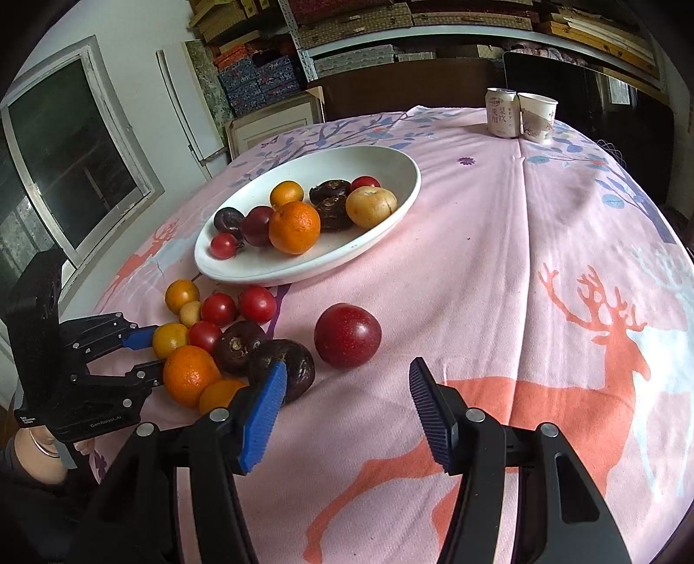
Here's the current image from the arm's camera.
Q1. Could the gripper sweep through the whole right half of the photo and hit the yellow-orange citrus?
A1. no

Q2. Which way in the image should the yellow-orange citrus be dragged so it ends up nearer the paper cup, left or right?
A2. right

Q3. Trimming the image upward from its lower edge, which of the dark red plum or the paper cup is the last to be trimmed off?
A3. the paper cup

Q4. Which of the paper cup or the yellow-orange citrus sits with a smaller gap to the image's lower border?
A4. the yellow-orange citrus

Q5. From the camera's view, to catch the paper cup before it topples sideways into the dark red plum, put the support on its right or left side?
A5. left

